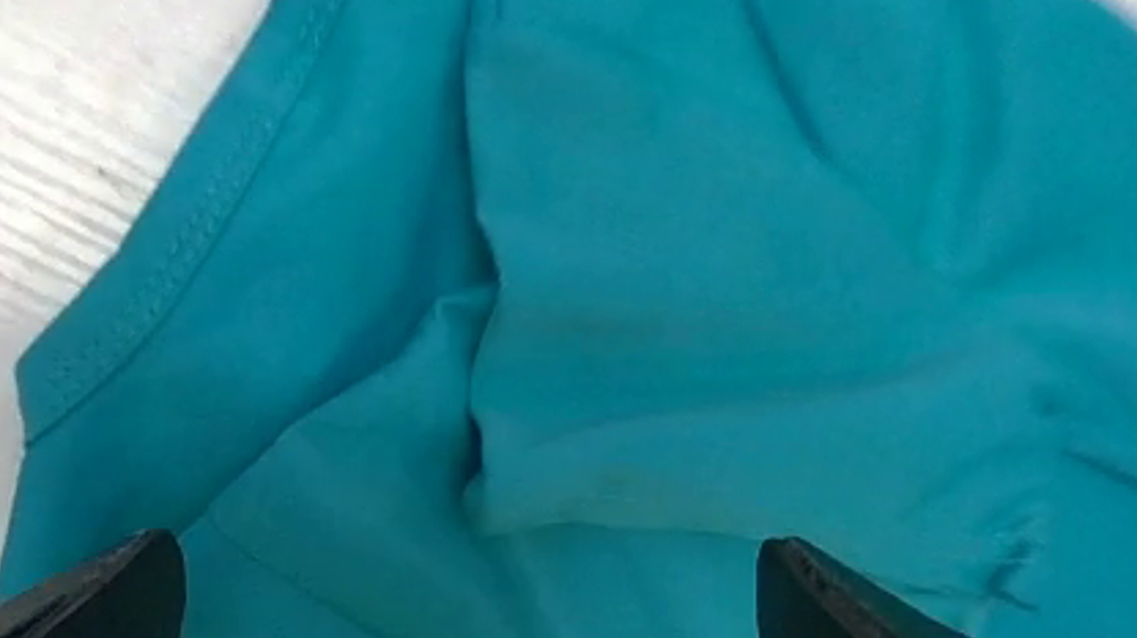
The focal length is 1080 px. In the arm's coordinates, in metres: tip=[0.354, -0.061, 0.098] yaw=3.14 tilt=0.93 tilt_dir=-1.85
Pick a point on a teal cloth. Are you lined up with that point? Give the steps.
Teal cloth: at (658, 198)
Going straight down, the gripper lands at: (361, 512)
Offset right in the image ≈ 0.069 m
Offset up in the image ≈ 0.070 m
Image right, in the arm's axes = (cos(yaw), sin(yaw)) = (cos(3.14), sin(3.14)) = (-1.000, 0.002)
Image up, in the arm's axes = (-sin(yaw), cos(yaw)) = (-0.002, -1.000)
Move = offset right × image right + offset up × image up = 0.069 × (-1.000, 0.002) + 0.070 × (-0.002, -1.000) = (-0.069, -0.070) m
Goal = tip + move = (0.354, -0.061) + (-0.069, -0.070) = (0.285, -0.131) m
Distance to move = √((-0.069)² + (-0.070)²) = 0.098 m
Lined up (within 0.02 m)? 0.098 ≥ 0.02, so no
